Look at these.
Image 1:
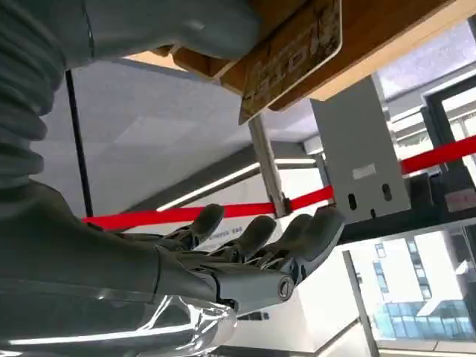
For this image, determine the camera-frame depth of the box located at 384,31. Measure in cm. about 12.5 cm
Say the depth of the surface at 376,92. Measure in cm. about 93.4 cm
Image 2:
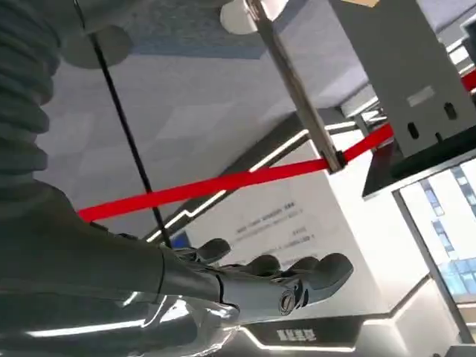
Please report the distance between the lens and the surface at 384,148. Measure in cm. about 110.1 cm
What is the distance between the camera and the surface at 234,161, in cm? about 405.2 cm
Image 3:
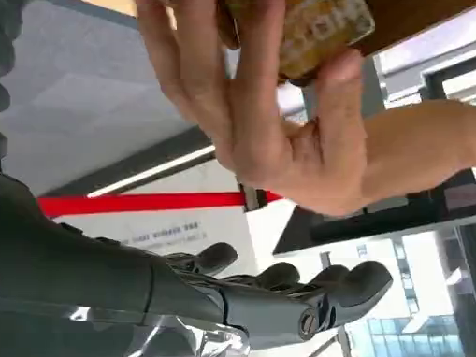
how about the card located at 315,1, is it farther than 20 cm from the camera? no
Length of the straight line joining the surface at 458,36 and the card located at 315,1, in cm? about 302.9 cm
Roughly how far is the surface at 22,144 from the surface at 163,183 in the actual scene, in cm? about 116.0 cm
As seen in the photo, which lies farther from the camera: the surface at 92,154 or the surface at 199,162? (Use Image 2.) the surface at 199,162
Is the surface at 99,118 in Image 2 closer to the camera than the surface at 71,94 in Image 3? yes
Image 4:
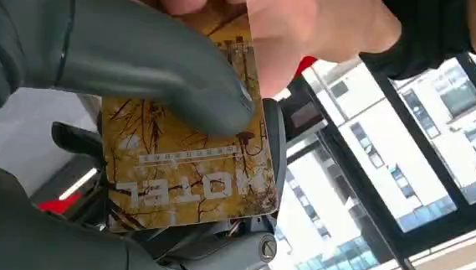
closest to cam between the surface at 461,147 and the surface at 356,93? the surface at 461,147
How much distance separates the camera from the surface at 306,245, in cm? about 403.5 cm
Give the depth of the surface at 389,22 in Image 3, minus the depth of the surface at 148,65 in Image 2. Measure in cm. -159.1 cm
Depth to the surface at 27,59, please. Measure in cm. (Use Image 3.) about 198.4 cm
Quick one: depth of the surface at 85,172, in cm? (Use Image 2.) about 270.7 cm
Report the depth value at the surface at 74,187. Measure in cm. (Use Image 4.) about 342.8 cm
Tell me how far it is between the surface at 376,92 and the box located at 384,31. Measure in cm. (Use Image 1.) about 90.6 cm
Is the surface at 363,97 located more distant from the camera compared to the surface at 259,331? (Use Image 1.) no
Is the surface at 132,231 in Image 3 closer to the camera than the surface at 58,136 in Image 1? no
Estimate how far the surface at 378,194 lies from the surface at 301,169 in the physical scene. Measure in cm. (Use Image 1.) about 287.7 cm
